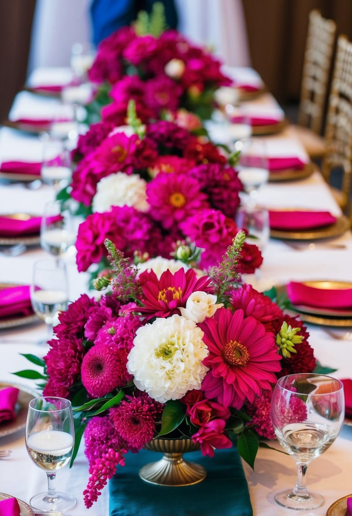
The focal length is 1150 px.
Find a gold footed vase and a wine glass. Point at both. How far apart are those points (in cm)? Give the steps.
Gold footed vase: at (172, 464), depth: about 149.8 cm
Wine glass: at (306, 427), depth: about 140.5 cm
Offset in the image plane: about 17.4 cm
Depth offset = 149.8 - 140.5 = 9.3 cm
Straight-line distance = sqrt(offset in the image plane^2 + depth offset^2) = sqrt(17.4^2 + 9.3^2) = 19.7 cm
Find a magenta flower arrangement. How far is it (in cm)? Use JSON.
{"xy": [170, 360], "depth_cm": 137.5}
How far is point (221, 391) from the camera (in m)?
1.389
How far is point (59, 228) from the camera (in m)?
2.129
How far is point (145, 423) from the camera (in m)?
1.384
